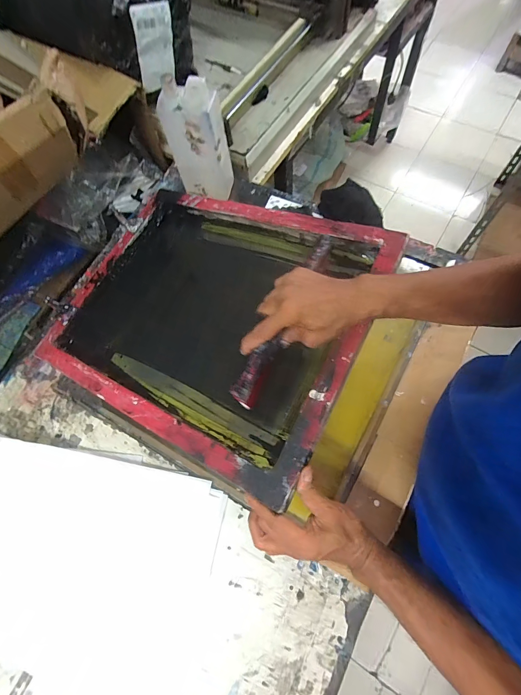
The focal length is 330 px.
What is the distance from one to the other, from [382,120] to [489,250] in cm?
74.9

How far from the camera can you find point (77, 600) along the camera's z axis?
0.481 meters

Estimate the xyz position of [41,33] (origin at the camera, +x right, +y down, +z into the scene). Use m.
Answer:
(-0.483, -0.691, 0.714)

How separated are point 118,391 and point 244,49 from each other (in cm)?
95.9

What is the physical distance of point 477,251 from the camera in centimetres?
146.0

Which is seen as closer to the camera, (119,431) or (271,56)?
(119,431)

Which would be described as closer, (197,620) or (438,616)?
(438,616)

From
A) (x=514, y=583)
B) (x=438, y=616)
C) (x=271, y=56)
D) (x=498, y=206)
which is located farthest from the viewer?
(x=498, y=206)

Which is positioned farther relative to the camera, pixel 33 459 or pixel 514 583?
pixel 33 459

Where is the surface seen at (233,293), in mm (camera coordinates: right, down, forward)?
(-46, -92, 551)

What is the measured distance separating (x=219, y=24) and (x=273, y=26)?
0.543 feet

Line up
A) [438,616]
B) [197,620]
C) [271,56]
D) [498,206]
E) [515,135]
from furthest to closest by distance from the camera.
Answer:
[515,135]
[498,206]
[271,56]
[197,620]
[438,616]

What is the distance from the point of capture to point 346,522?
37.7cm

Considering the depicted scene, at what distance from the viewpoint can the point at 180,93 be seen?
20.66 inches

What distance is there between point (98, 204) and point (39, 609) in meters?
0.805

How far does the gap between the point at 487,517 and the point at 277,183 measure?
0.898 metres

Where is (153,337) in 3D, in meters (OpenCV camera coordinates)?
(-0.181, -0.018, 0.553)

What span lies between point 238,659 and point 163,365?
424 mm

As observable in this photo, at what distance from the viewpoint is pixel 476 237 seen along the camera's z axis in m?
1.325

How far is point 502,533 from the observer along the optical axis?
0.224 m

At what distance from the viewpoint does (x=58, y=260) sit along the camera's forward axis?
824 mm

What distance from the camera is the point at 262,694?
0.433 metres

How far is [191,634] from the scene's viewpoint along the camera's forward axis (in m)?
0.463
